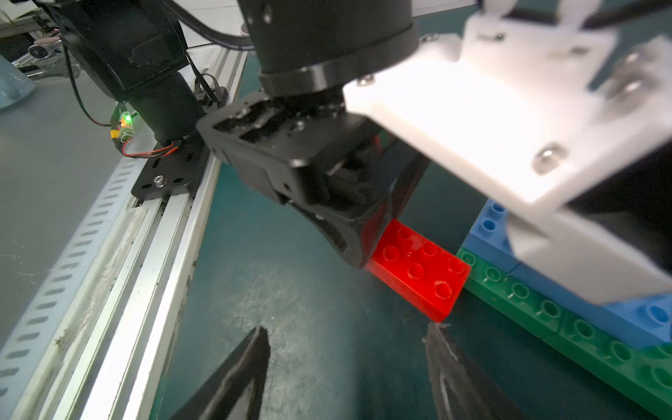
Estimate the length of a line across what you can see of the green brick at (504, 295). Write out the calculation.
True size ≈ 2.3 cm
Edge pixels: (496, 309), (515, 279)
Size in pixels = √((515 - 496)² + (309 - 279)²) = 36 px
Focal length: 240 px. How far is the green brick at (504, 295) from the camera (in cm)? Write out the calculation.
Depth = focal length · true size / size in pixels = 240 · 2.3 / 36 = 15.3 cm
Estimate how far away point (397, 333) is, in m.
0.166
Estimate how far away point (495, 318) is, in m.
0.166
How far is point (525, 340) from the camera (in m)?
0.156
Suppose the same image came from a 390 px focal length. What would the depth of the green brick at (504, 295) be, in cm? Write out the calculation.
Depth = focal length · true size / size in pixels = 390 · 2.3 / 36 = 24.9 cm
